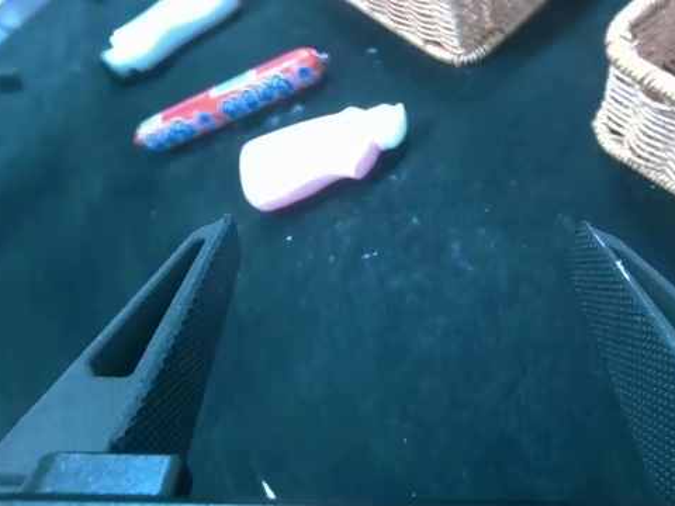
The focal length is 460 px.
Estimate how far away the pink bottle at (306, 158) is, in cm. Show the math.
Physical size ≈ 12.1 cm
Edges: (241, 183), (407, 121)
Size in the image = √((407 − 241)² + (183 − 121)²) = 177 px
Distance from the camera = focal length × physical size / size in the image = 460 × 12.1 / 177 = 31.4 cm
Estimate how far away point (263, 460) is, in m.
0.26
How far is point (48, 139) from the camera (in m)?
0.46
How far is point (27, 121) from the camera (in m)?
0.49
